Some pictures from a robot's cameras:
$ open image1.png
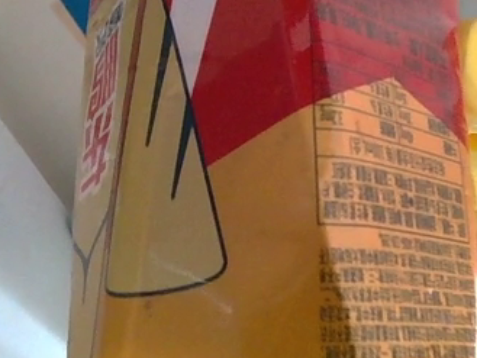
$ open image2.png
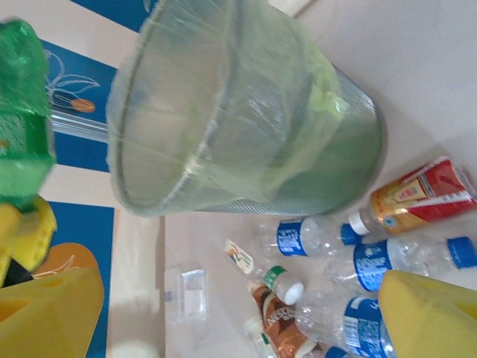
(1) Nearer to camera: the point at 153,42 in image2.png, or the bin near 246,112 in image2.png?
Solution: The bin near 246,112 in image2.png is closer.
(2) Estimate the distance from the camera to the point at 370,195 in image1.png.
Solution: Its depth is about 60 millimeters.
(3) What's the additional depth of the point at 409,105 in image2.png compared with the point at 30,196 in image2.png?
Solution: The point at 409,105 in image2.png is farther by 150 millimeters.
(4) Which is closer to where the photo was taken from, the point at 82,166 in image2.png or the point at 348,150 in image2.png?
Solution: Looks like the point at 348,150 in image2.png.
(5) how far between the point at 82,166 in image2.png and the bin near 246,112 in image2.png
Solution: Around 778 millimeters, point to point.
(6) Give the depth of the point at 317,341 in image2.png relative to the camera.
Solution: Maybe 384 millimeters.
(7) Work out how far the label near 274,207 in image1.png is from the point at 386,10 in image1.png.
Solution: roughly 31 millimeters
